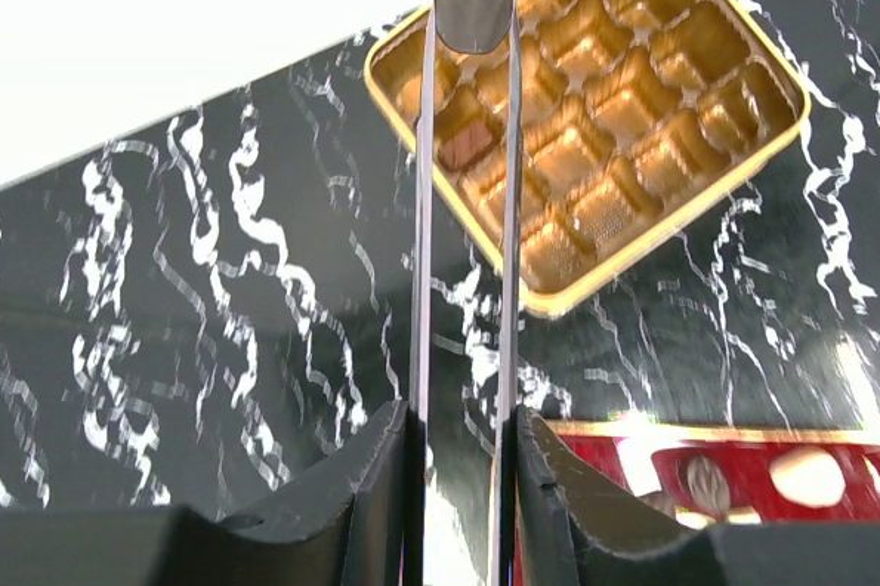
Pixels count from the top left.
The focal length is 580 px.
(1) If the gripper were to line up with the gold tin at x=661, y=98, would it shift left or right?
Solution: right
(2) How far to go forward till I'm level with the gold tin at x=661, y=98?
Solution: 236 millimeters
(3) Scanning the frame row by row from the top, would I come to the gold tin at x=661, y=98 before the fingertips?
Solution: yes
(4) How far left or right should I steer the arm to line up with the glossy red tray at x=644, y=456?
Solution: right by 105 millimeters
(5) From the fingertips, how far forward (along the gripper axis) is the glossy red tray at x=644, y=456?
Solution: 93 millimeters
